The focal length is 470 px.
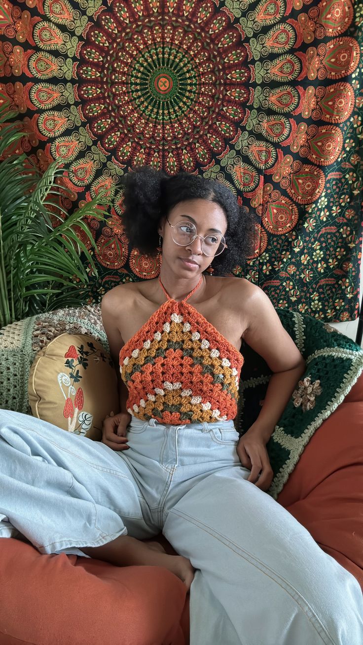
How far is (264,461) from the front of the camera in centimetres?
133

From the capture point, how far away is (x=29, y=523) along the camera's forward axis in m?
1.03

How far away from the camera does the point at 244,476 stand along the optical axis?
1.29 m

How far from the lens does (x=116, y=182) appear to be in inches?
76.9

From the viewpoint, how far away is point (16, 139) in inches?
74.0

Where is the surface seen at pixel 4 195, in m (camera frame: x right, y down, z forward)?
(-0.65, -0.47, 1.74)

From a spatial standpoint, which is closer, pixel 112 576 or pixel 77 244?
pixel 112 576

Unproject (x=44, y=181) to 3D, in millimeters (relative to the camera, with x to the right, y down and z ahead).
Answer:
(-502, -517, 1724)

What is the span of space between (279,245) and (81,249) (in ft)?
2.69

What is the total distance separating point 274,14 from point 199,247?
106 cm

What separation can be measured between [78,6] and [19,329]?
123 cm

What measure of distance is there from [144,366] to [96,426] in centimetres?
29

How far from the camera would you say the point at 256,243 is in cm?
179

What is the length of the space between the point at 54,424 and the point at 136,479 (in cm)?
30

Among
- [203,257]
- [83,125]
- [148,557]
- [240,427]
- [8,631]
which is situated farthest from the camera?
[83,125]

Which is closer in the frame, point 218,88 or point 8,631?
point 8,631

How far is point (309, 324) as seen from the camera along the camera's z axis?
5.07ft

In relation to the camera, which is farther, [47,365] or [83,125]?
[83,125]

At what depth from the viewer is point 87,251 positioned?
177cm

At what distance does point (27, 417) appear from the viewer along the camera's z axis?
48.0 inches

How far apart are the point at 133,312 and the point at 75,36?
113 centimetres

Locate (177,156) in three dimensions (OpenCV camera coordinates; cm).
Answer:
(-2, -68, 192)

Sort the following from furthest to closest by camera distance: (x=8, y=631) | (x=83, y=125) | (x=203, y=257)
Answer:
(x=83, y=125), (x=203, y=257), (x=8, y=631)
